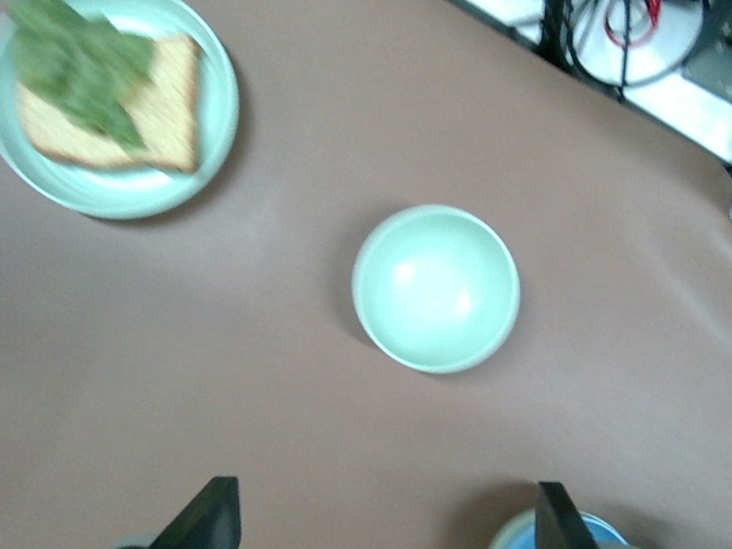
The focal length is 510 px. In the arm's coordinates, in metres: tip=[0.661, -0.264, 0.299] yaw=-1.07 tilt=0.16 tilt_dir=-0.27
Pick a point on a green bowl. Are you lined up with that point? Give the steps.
Green bowl: pixel (434, 273)
Spot straight below the gripper: (373, 395)
Error right in the image: about 0.058 m
Error up in the image: about 0.110 m
Image right, in the arm's axes = (cos(yaw), sin(yaw)) = (cos(-1.07), sin(-1.07)) = (0.480, -0.877)
Image up, in the arm's axes = (-sin(yaw), cos(yaw)) = (0.877, 0.480)
Move = error right * image right + error up * image up = 0.058 * (0.480, -0.877) + 0.110 * (0.877, 0.480) = (0.124, 0.002) m
Target = tip + move = (0.661, -0.264) + (0.124, 0.002) = (0.785, -0.262) m
Length of the move = sqrt(0.124^2 + 0.002^2) = 0.124 m
Lined up (within 0.02 m)? 0.124 >= 0.02, so no
